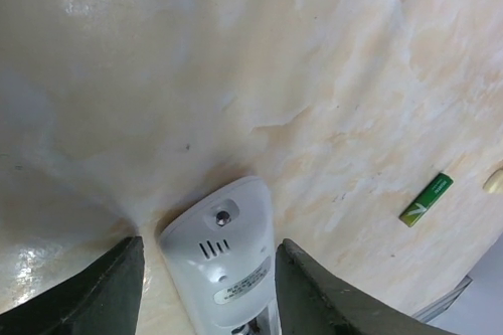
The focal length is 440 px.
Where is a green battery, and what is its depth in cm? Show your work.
Pixel: (427, 199)
Edge pixels: (404, 222), (448, 175)
Size in the image = sqrt((448 - 404)^2 + (222 - 175)^2) = 64 px
Physical size: about 4.3 cm
Depth = focal length * physical size / size in the image = 440 * 4.3 / 64 = 29.6 cm
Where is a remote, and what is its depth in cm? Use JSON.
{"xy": [224, 254], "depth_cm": 15.4}
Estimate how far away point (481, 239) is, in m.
0.59
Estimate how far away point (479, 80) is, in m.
0.24
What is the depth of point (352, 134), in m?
0.19
